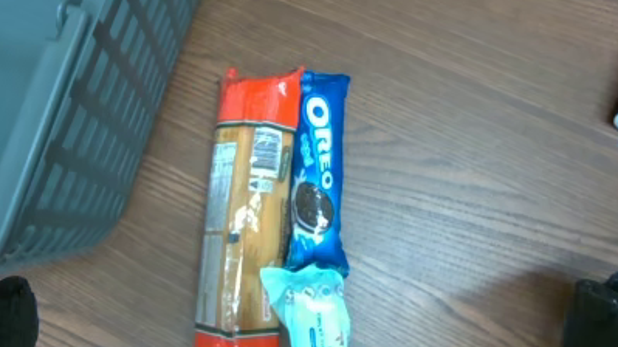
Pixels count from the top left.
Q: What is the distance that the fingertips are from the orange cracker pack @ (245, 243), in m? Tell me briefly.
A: That's about 0.343 meters.
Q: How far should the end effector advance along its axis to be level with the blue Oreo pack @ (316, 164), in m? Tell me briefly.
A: Approx. 0.331 meters.
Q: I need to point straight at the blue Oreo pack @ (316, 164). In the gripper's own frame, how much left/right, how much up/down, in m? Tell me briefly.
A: You'd move 0.022 meters to the right and 0.161 meters down.
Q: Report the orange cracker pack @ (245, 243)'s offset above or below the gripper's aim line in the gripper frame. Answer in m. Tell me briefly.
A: The gripper should go 0.205 meters down.
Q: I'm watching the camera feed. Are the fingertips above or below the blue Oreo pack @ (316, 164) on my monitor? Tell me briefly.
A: In the picture, the fingertips are below the blue Oreo pack @ (316, 164).
